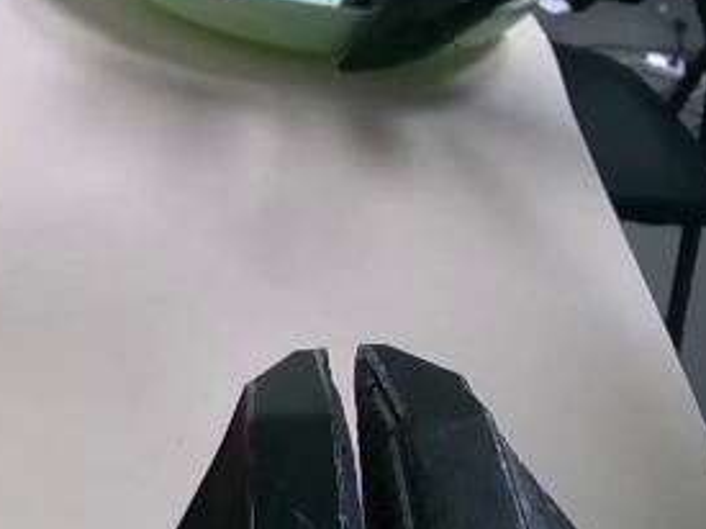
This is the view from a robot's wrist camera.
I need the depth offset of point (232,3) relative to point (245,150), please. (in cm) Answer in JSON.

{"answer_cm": 5}

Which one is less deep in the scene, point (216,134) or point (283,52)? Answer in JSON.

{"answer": "point (216,134)"}

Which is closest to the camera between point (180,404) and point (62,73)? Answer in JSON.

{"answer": "point (180,404)"}

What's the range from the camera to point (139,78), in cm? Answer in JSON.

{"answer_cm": 33}

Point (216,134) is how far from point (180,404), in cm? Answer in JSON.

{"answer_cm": 12}

